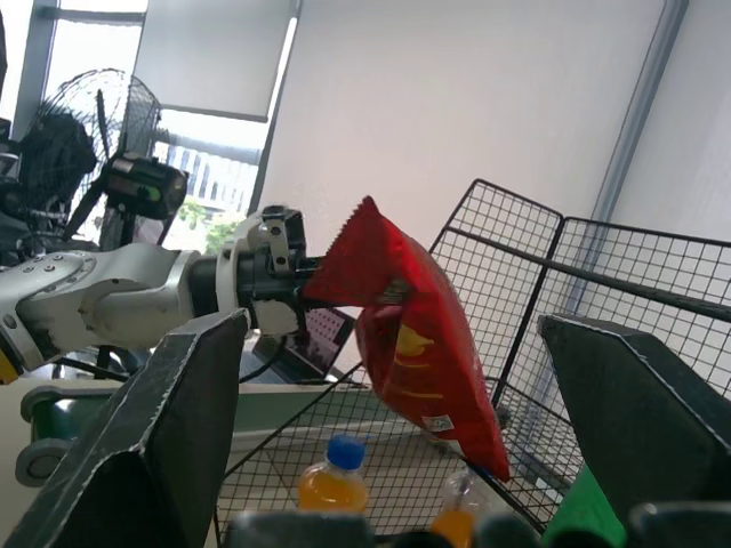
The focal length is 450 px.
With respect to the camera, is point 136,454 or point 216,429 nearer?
point 136,454

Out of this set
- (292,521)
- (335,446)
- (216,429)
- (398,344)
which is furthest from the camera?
(335,446)

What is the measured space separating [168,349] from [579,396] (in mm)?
76

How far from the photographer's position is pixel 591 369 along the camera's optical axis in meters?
0.084

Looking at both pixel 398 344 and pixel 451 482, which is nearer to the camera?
pixel 398 344

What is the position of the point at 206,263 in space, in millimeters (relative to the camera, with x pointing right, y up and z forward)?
(-98, 7, 281)

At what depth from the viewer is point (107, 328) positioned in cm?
27.2

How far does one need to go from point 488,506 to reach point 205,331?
39.2 centimetres

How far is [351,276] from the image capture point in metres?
0.222

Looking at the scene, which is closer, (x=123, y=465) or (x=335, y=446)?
(x=123, y=465)

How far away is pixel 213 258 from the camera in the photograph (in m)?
0.284

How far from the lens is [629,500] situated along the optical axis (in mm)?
73

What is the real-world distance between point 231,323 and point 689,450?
0.257 feet

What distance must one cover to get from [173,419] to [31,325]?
265 millimetres

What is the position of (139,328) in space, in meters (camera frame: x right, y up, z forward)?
(-0.135, -0.032, 0.271)

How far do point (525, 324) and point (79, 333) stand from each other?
43.2 cm

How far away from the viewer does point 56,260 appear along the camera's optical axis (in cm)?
28.7

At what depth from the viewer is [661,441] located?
0.218 ft

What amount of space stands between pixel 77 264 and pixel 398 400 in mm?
217

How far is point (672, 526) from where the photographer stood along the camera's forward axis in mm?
50

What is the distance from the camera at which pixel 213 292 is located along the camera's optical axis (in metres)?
0.275

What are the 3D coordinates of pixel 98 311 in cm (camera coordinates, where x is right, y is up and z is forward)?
(-15.9, -2.2, 26.8)

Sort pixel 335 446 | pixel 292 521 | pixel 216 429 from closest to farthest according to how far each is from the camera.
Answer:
pixel 292 521
pixel 216 429
pixel 335 446
